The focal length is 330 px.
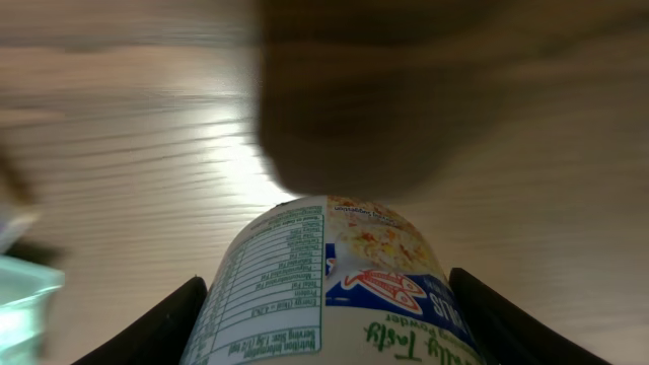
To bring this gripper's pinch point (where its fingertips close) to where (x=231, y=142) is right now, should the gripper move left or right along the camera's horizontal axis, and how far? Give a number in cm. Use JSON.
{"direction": "left", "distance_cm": 3.2}

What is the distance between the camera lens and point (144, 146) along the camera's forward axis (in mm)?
117

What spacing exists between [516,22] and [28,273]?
0.21 metres

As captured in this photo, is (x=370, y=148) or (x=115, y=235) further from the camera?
(x=115, y=235)

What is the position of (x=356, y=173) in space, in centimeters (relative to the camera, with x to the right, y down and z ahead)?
(1.3, -0.3, 12.5)

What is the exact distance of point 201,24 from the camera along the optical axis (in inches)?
3.66

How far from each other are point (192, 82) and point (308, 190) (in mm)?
56

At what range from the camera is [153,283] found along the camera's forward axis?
0.541 feet

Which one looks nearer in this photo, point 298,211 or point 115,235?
point 298,211

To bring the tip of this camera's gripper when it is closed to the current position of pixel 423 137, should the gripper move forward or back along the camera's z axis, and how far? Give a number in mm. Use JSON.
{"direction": "forward", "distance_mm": 21}

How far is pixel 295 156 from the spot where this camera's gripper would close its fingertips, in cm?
5.1

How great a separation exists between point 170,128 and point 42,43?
0.135 feet

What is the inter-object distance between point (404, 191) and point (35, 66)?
13.0 cm

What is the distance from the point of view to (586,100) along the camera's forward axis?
108 mm

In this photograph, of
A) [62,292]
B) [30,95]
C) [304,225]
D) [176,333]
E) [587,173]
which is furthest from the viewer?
[62,292]

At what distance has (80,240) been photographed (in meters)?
0.15

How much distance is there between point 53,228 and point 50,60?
0.259ft

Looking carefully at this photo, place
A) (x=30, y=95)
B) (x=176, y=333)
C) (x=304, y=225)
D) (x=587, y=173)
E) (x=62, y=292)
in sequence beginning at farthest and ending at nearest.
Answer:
1. (x=62, y=292)
2. (x=587, y=173)
3. (x=30, y=95)
4. (x=304, y=225)
5. (x=176, y=333)

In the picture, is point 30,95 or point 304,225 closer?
point 304,225

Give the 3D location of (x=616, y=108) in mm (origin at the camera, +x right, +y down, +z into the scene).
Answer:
(99, -24, 110)

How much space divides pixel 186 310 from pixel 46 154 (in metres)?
0.09

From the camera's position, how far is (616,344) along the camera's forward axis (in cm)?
20.6

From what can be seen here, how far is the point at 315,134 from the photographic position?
11.5cm

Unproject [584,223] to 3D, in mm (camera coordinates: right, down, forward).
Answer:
(115, 19, 142)

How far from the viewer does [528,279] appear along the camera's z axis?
16.5 cm

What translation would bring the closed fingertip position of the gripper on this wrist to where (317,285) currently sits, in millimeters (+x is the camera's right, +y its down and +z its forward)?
(-1, -14, -29)

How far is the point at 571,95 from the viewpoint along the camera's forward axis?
107 mm
